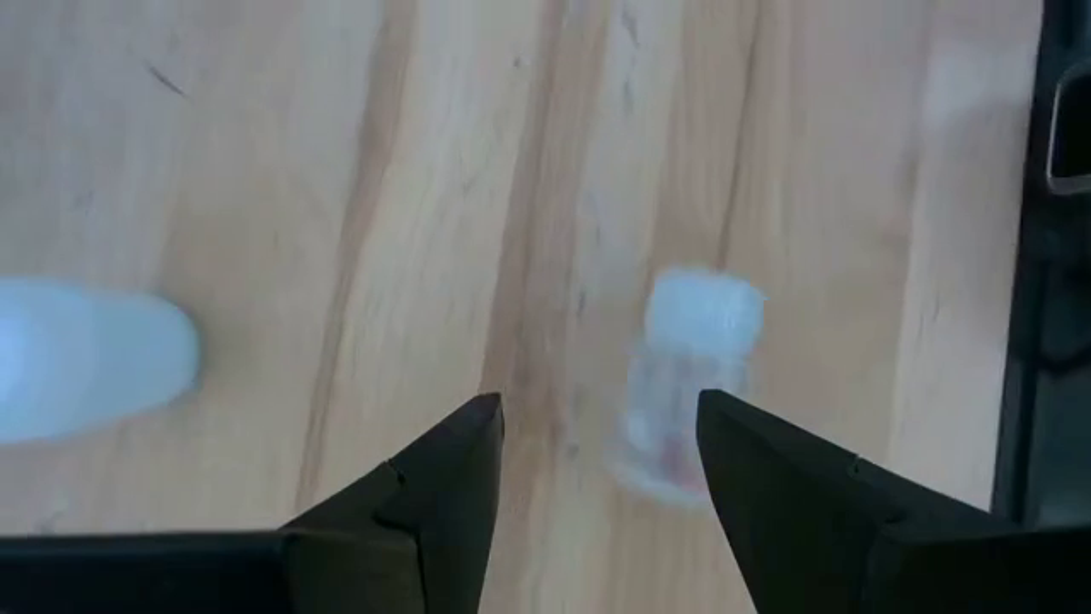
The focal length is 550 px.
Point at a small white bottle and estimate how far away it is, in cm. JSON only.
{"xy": [703, 314], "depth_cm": 17.7}
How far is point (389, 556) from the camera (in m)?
0.051
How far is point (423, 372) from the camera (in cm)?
16.8
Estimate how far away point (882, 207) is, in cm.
19.6
